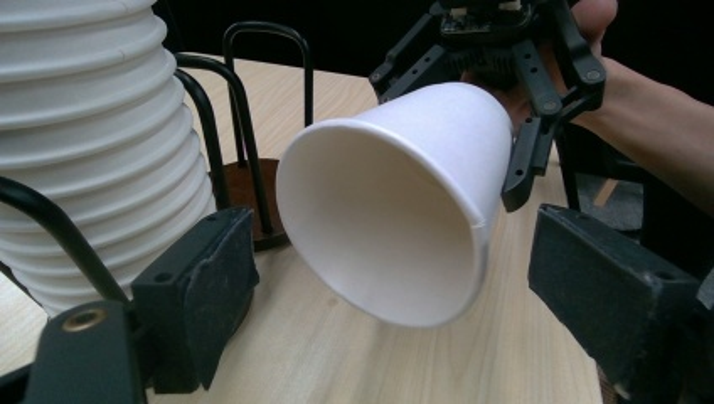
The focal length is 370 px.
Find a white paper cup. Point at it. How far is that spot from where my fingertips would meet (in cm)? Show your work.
Where the fingertips would meet: at (388, 226), depth: about 11.4 cm
White paper cup: at (383, 201), depth: about 15.5 cm
Ahead = object depth - fingertip depth = 15.5 - 11.4 = 4.1 cm
Right of the fingertips: about 0.1 cm
Down from the fingertips: about -0.8 cm
Distance = sqrt(ahead^2 + right^2 + down^2) = sqrt(4.1^2 + 0.1^2 + (-0.8)^2) = 4.2 cm
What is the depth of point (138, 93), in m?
0.124
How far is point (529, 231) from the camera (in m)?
0.291
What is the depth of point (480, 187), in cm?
11.1
